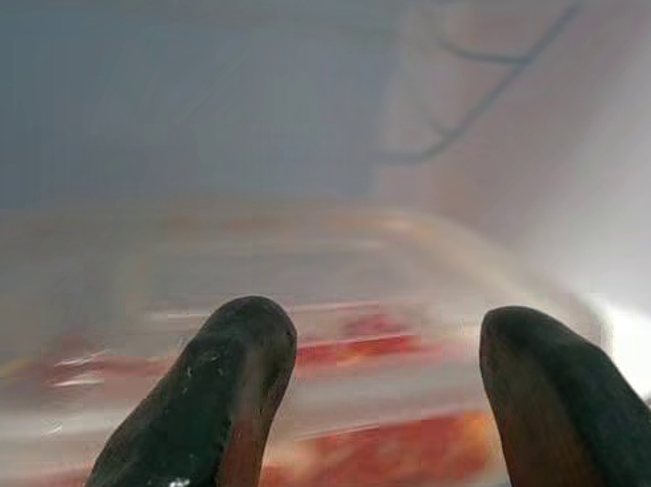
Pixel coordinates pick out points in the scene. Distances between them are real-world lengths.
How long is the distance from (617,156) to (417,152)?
0.118 m

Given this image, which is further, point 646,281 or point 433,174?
point 433,174

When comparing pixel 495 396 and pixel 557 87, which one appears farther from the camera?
pixel 557 87

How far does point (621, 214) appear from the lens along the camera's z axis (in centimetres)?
28.1

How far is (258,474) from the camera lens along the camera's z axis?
7.7cm

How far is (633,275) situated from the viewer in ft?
0.905

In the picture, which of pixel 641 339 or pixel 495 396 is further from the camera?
pixel 641 339

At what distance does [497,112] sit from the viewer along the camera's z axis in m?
0.334

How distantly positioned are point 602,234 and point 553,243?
0.028 m

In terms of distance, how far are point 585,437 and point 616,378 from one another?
0.45 inches

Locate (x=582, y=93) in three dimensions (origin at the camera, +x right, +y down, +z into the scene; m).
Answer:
(0.141, -0.082, 0.292)

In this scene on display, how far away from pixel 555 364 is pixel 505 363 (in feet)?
0.057

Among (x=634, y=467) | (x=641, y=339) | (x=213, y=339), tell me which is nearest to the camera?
(x=634, y=467)

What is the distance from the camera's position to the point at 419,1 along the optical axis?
0.312 m

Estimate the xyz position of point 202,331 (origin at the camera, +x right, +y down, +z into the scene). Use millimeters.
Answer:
(-19, 14, 84)

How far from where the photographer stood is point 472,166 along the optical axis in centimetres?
34.7

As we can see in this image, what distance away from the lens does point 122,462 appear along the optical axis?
2.28 inches

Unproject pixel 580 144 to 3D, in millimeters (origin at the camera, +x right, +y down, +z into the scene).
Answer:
(142, -55, 296)

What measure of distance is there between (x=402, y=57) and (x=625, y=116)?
0.129 meters

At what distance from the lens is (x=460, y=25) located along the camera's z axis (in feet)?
1.077

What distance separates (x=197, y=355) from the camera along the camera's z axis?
7.2 cm

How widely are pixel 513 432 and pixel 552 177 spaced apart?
259 mm

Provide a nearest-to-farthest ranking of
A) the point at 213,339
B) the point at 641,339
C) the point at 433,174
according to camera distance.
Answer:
the point at 213,339 → the point at 641,339 → the point at 433,174
